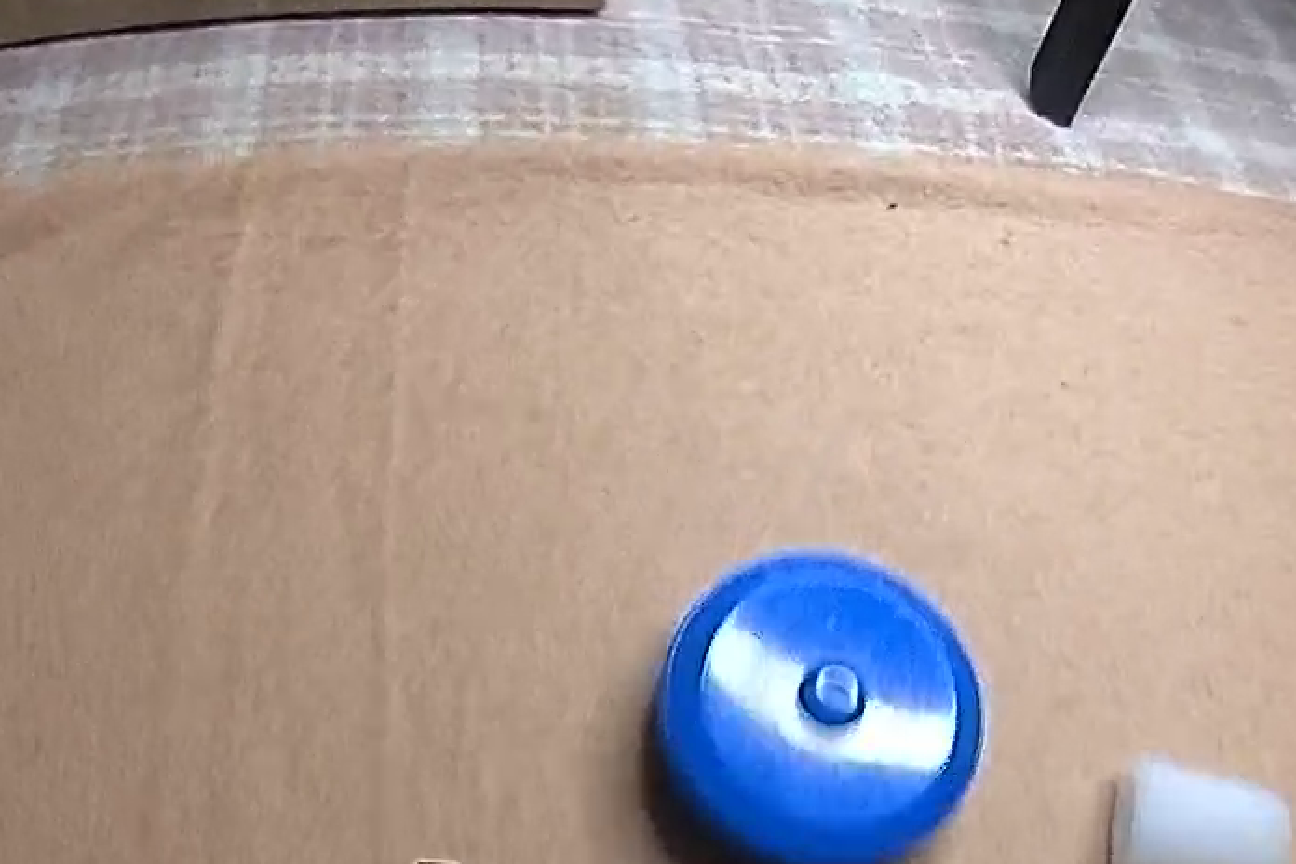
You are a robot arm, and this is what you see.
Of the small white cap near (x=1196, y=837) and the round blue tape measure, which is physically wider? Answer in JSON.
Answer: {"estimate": "round blue tape measure"}
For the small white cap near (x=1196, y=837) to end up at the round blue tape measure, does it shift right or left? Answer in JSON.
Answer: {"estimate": "left"}
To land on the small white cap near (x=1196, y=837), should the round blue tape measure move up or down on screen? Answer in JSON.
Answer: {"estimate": "down"}
